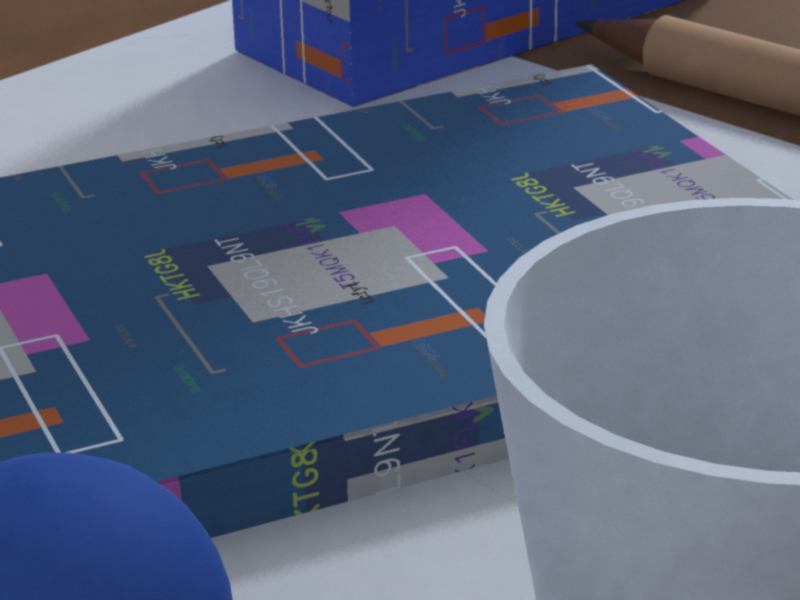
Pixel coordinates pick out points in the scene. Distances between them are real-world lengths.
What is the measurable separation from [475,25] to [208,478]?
252 millimetres

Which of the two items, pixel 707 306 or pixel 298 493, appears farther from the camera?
pixel 298 493

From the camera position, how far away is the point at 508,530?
0.388 meters

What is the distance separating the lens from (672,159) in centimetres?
50.4

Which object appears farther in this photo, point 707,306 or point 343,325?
point 343,325

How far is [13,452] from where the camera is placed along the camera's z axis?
0.388 meters

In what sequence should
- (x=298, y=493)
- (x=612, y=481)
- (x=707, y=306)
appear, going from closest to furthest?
(x=612, y=481), (x=707, y=306), (x=298, y=493)

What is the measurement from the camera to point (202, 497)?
38.3 centimetres

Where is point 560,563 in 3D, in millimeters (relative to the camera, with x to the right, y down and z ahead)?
(24, 39, 292)

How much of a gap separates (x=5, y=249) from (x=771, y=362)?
20.2cm

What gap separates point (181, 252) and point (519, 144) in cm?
10.1

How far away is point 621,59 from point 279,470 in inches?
10.39

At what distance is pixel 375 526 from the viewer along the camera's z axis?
1.280ft

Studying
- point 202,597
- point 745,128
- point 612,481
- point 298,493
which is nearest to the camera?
point 612,481

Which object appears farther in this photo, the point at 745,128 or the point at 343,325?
the point at 745,128

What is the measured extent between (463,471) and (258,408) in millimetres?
44

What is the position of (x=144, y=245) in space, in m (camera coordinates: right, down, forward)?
(-0.060, -0.013, 0.467)

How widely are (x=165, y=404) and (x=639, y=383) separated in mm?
110

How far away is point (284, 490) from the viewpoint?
390 millimetres

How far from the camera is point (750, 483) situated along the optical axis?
0.851ft

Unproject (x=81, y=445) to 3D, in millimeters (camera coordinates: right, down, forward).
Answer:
(-63, 29, 390)

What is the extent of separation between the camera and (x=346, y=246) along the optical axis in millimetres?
464

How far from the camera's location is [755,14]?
0.643 metres
